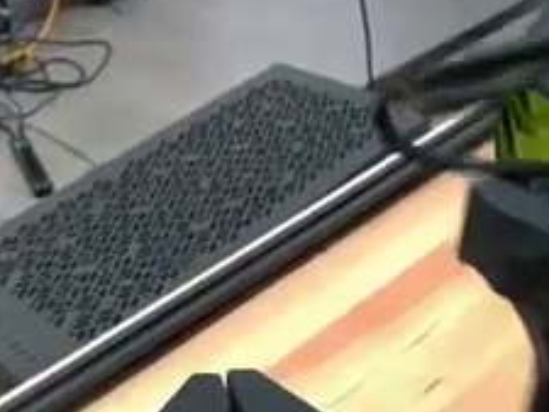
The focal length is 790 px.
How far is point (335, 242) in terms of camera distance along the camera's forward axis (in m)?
0.585

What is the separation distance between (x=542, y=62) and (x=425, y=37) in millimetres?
2369

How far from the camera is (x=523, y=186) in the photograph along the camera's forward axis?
1.064 feet

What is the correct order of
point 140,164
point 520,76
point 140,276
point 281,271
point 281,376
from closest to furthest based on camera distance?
1. point 520,76
2. point 281,376
3. point 281,271
4. point 140,276
5. point 140,164

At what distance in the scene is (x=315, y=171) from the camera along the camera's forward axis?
3.023 ft

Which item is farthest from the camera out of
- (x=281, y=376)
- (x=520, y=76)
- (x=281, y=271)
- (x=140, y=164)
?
(x=140, y=164)

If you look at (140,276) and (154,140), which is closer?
(140,276)

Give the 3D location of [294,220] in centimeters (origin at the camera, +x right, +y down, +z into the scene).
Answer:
(1.2, 1.1, 58.3)

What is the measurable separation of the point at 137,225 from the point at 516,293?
1.958 feet

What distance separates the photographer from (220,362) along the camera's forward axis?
494 millimetres

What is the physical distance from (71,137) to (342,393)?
182.5cm

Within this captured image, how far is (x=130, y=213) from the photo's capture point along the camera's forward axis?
34.11 inches

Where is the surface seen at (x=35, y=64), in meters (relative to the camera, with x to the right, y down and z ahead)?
(-0.783, -0.462, 2.540)

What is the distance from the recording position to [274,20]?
2.715 meters

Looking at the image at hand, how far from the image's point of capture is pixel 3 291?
76.7 cm

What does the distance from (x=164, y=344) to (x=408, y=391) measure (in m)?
0.154

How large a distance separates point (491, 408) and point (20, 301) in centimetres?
47.2

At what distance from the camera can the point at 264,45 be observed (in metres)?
2.583

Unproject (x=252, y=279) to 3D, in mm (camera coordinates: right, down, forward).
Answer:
(-17, 51, 545)

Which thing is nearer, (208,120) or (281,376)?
(281,376)

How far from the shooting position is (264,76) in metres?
1.108

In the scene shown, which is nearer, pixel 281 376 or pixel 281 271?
pixel 281 376

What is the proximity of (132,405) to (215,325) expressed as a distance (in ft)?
0.273
